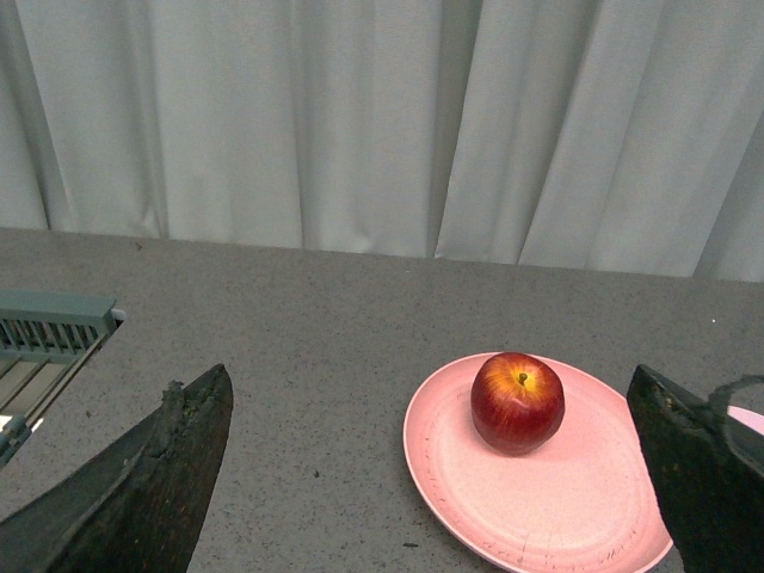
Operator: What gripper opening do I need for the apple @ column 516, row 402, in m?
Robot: 0.077 metres
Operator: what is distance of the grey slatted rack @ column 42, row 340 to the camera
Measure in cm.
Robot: 57.6 centimetres
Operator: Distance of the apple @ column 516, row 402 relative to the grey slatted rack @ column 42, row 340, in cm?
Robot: 55.8 centimetres
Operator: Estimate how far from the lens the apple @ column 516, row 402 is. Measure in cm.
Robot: 38.1 centimetres
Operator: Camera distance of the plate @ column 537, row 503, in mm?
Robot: 378 millimetres
